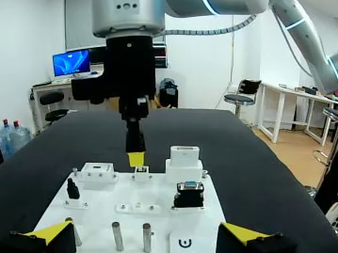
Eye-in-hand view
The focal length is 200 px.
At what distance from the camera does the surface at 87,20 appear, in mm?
Maybe 2793 millimeters.
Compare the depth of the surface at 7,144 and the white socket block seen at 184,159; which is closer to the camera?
The nearer one is the white socket block seen at 184,159.
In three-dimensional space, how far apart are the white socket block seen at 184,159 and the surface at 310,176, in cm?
They're about 229.7 centimeters apart.
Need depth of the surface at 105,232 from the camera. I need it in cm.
I'd say 20.2 centimeters.
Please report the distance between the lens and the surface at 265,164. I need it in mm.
About 395 millimeters.
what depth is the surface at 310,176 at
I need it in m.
1.840 meters.
